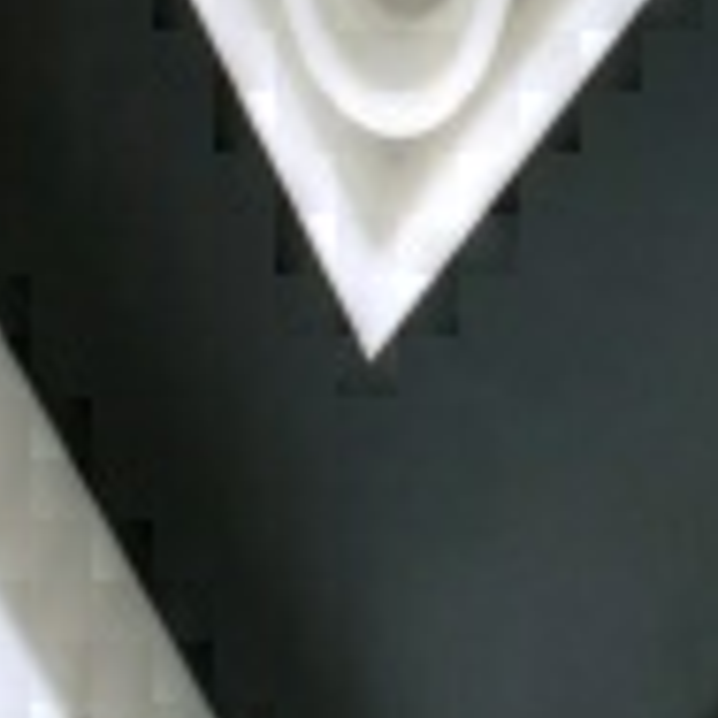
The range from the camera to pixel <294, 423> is 21 cm.
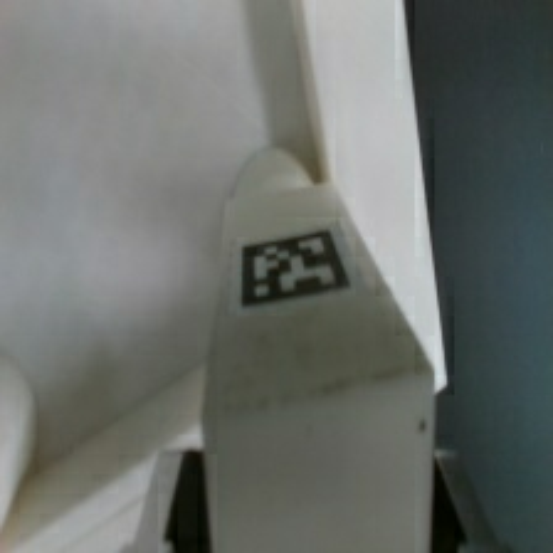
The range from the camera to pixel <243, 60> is 13 cm.
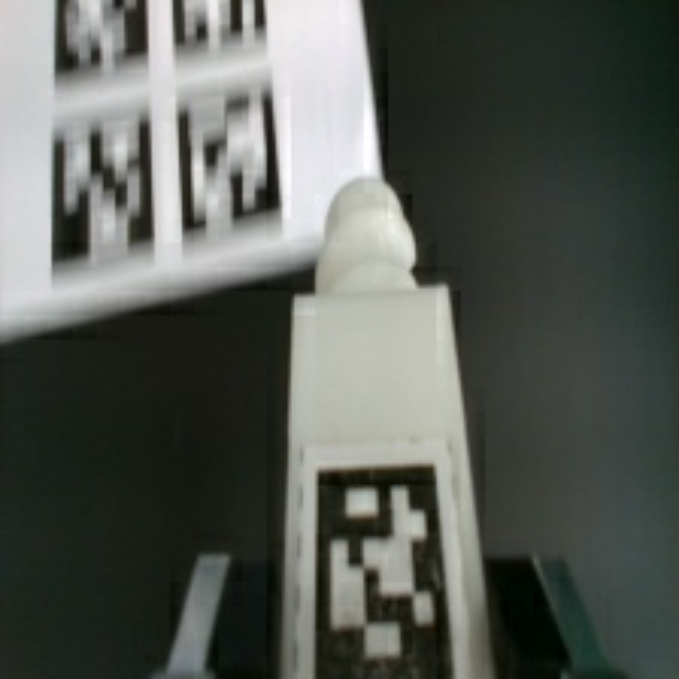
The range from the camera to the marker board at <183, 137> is 24 cm.
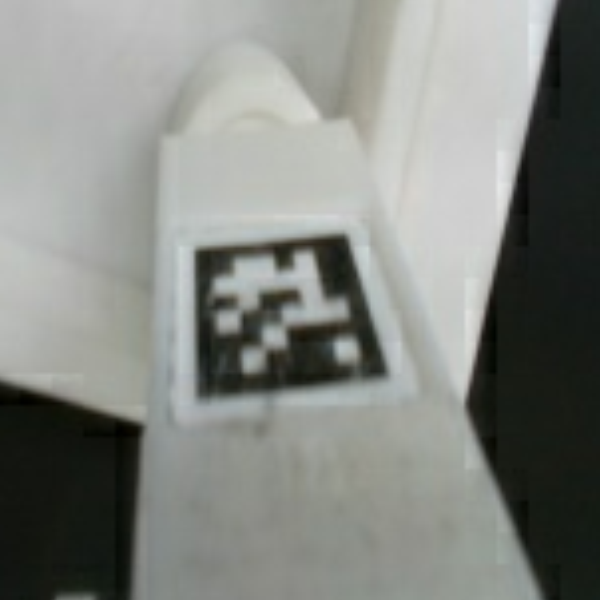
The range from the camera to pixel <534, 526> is 17 cm.
